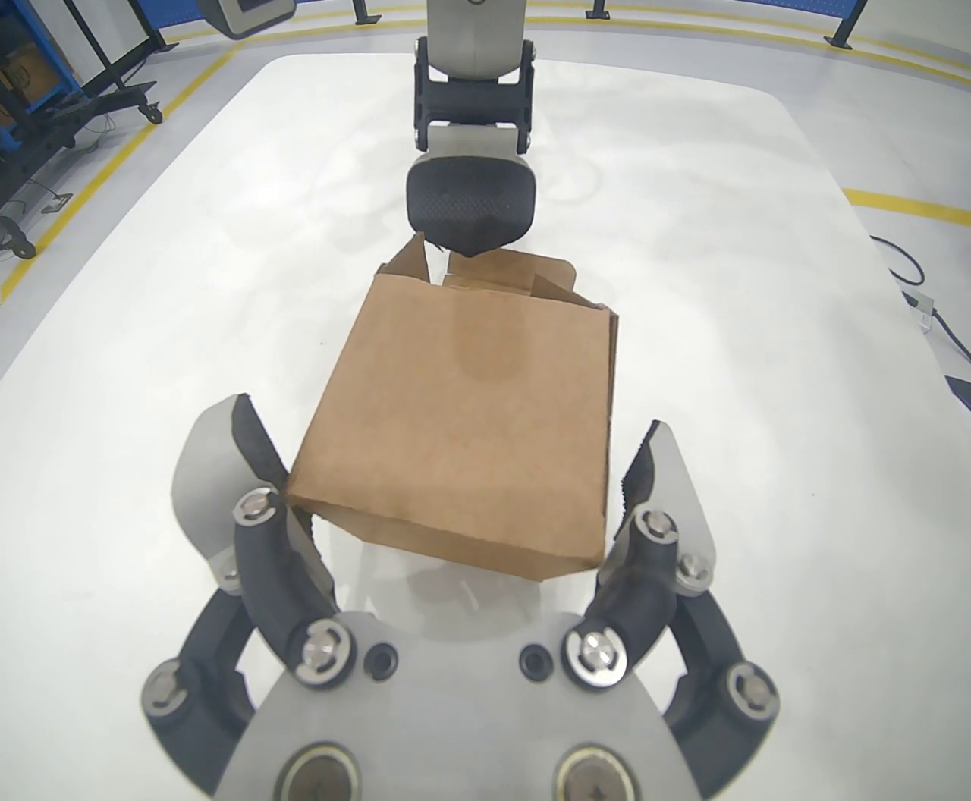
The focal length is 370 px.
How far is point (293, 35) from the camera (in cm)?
214.0
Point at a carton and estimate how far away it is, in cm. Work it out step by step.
Location: (478, 365)
Edges: (333, 370), (609, 434)
Span in the image = sqrt((609 - 333)^2 + (434 - 370)^2) = 283 px
Actual span: about 7.5 cm
Depth = focal length * actual span / span in the image = 370 * 7.5 / 283 = 9.8 cm
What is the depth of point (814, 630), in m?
0.141
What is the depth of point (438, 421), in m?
0.089
